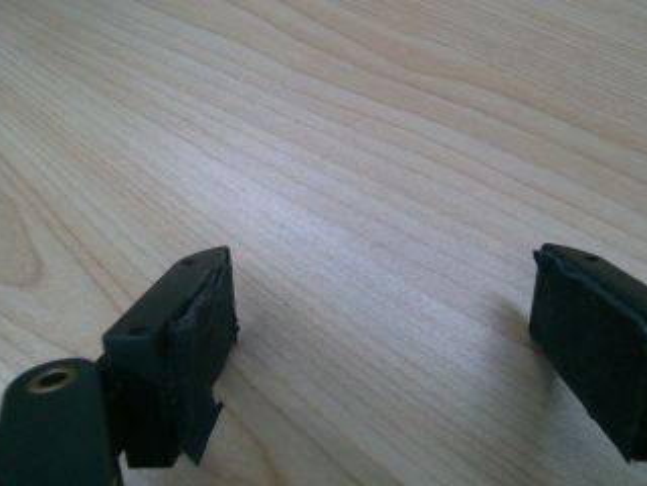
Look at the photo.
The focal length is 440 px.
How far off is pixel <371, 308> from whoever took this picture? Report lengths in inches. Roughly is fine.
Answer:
4 inches.
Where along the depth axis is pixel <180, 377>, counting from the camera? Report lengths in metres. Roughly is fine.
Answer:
0.07 metres.
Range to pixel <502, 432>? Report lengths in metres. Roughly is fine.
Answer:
0.10 metres.
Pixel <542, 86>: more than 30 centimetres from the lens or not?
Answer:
No.
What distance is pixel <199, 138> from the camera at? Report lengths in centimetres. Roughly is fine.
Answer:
14 centimetres.
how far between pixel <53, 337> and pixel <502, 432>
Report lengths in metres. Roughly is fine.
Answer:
0.11 metres.
